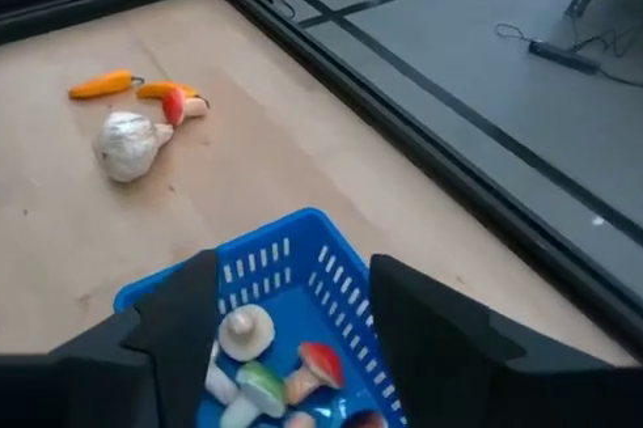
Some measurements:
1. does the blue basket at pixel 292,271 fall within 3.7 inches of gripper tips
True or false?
false
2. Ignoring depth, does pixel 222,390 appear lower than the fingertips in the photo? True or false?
true
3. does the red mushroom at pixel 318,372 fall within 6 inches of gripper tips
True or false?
true
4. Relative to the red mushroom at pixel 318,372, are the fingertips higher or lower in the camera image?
higher
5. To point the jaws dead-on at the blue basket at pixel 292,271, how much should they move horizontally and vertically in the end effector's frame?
0.3 inches right; 2.8 inches down
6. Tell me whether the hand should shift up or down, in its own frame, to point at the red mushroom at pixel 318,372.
down
